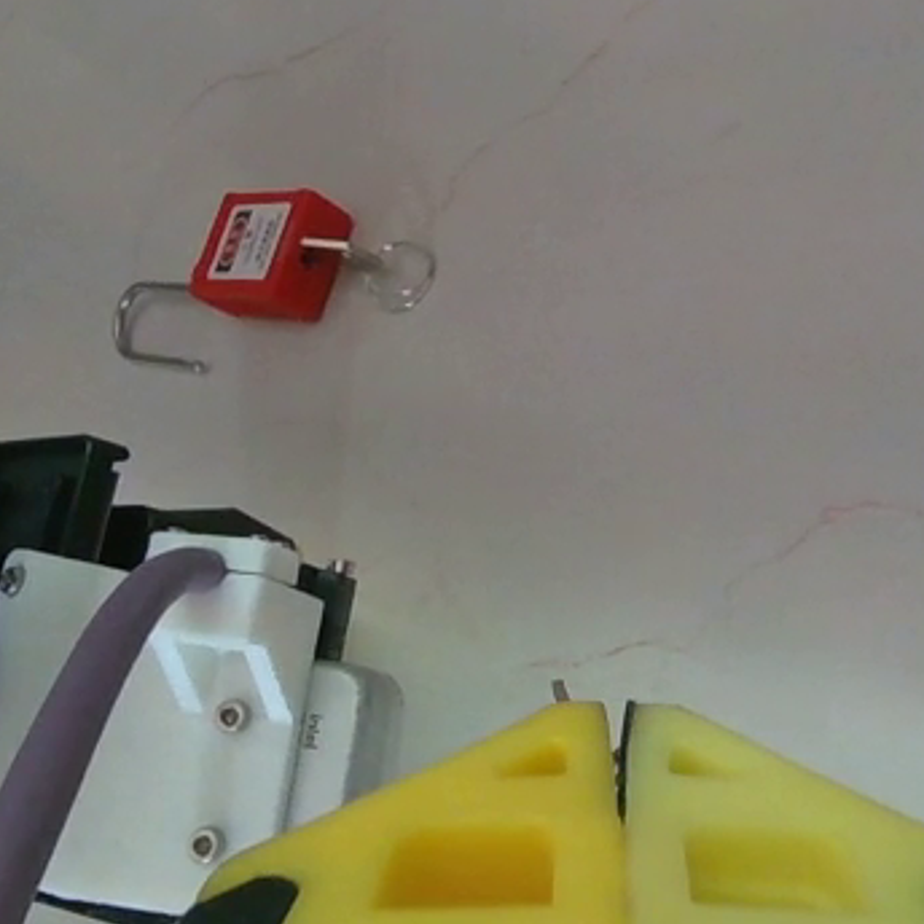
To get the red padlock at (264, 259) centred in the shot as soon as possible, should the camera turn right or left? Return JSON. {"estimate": "left"}
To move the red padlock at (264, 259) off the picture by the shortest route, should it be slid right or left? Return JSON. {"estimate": "left"}
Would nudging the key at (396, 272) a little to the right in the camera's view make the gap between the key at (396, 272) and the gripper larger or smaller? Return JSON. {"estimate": "smaller"}
